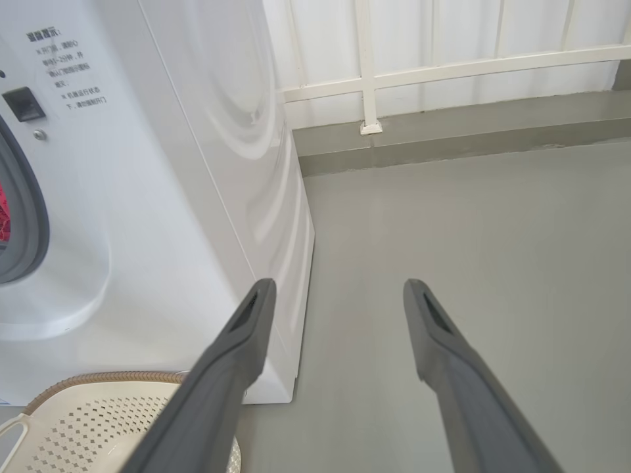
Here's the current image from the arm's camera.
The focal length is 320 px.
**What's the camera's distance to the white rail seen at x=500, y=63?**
Close to 42.2 inches.

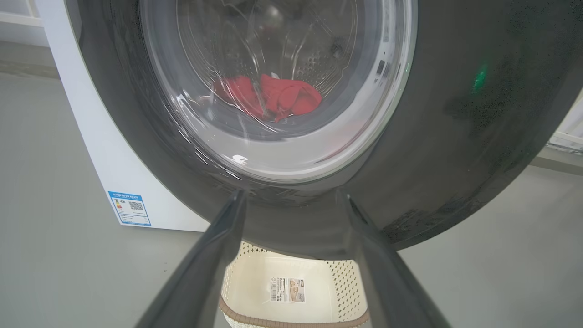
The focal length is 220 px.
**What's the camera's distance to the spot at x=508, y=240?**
Close to 35.0 inches.

